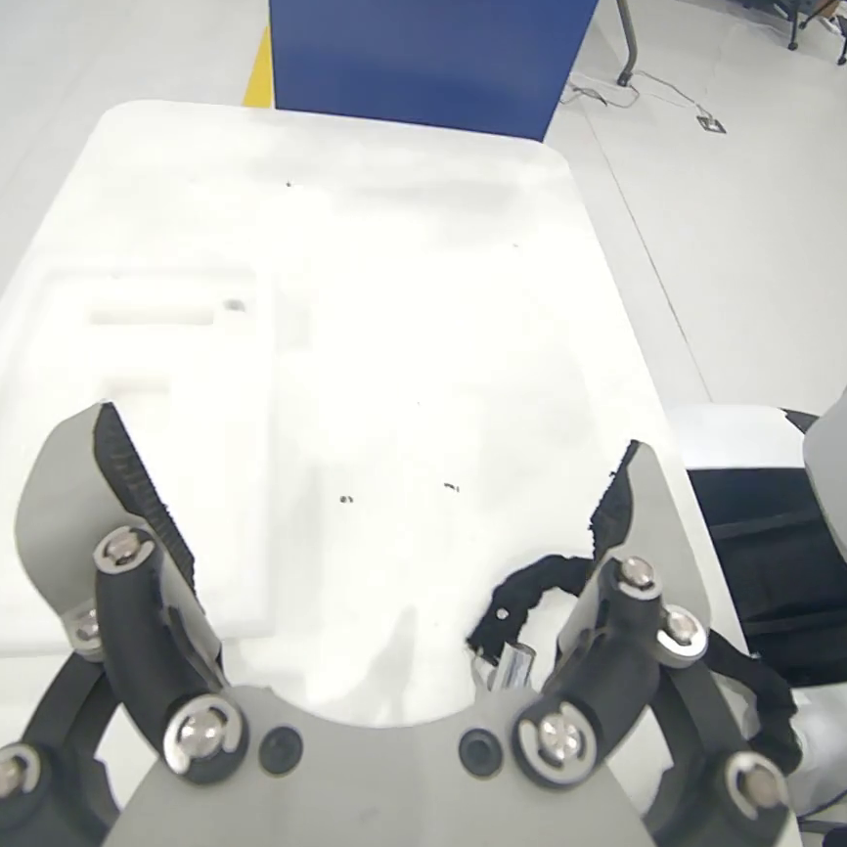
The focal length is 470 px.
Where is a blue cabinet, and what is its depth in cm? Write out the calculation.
Pixel: (433, 17)
Edges: (270, 19), (592, 19)
Size in the image = 592 - 270 = 322 px
True size ≈ 40.8 cm
Depth = focal length · true size / size in the image = 470 · 40.8 / 322 = 59.6 cm
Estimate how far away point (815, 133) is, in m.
2.266
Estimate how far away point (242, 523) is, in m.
0.304
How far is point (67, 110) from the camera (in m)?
1.522
